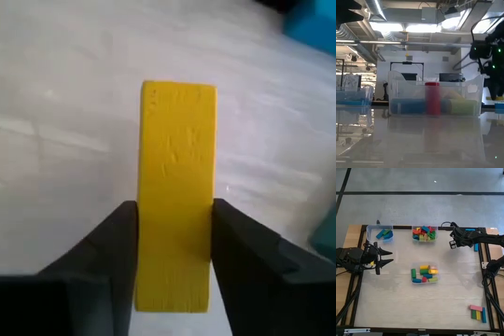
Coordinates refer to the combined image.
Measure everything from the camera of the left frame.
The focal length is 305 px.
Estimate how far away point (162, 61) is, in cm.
15.9
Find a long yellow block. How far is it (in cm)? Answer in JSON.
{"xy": [176, 190], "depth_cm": 10.1}
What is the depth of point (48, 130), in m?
0.14
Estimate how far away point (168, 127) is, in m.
0.10
